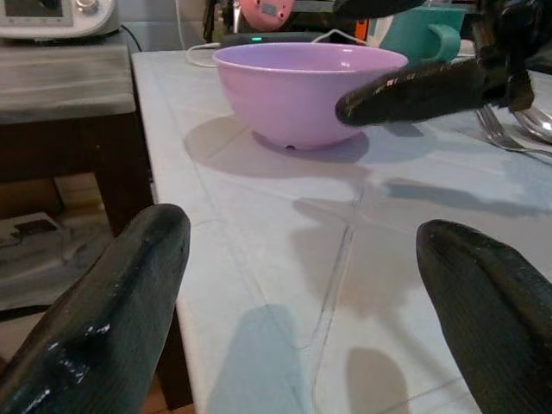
How much more remote from the camera is the spot at pixel (326, 182) than the spot at pixel (248, 338)? Answer in a sentence.
=> Behind the spot at pixel (248, 338), at a greater camera distance, sits the spot at pixel (326, 182), by 3.9 inches.
Would the spot at pixel (518, 372) be farther from the viewpoint than the spot at pixel (325, 325)?
=> no
distance from the spot at pixel (114, 178) to the spot at pixel (248, 338)? Answer in a sentence.
=> Measured in 3D, the distance from the spot at pixel (114, 178) to the spot at pixel (248, 338) is 15.2 inches.
Work out which of the spot at pixel (114, 178) and the spot at pixel (380, 260) is closer to the camera. Answer in a sentence.
=> The spot at pixel (114, 178) and the spot at pixel (380, 260) differ in depth, and the closer of them is the spot at pixel (380, 260).
The spot at pixel (57, 15) is how far from the camera? Answer in a sentence.
=> From the viewpoint of this photo, the spot at pixel (57, 15) is 24.9 inches away.
Based on this photo, what's the distance between the spot at pixel (326, 182) and the spot at pixel (57, 15)? Answer in a sentence.
=> From the spot at pixel (326, 182) to the spot at pixel (57, 15) it is 26.8 inches.
What's the spatial distance between the spot at pixel (380, 260) and the spot at pixel (518, 372)? Answer in a sentence.
=> The vector from the spot at pixel (380, 260) to the spot at pixel (518, 372) has a length of 4.0 inches.
